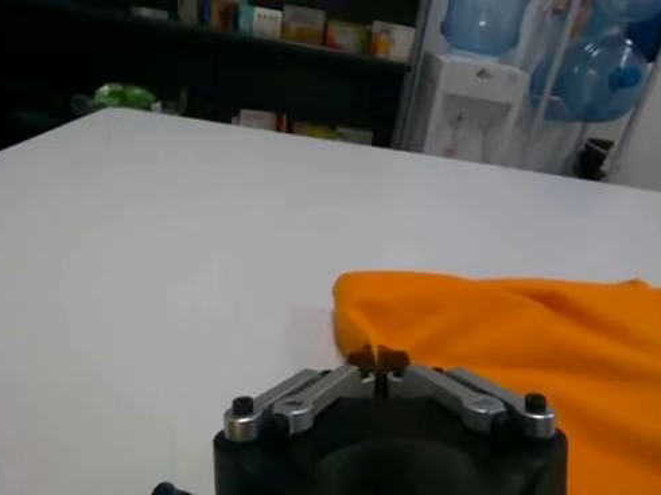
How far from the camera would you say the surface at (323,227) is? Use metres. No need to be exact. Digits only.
0.39

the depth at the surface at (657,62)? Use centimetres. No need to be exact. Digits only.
138

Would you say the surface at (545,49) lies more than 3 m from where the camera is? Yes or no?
no

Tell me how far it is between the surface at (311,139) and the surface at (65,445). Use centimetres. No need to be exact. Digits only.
52

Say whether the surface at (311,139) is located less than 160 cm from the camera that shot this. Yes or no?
yes

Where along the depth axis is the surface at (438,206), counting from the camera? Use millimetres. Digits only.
475

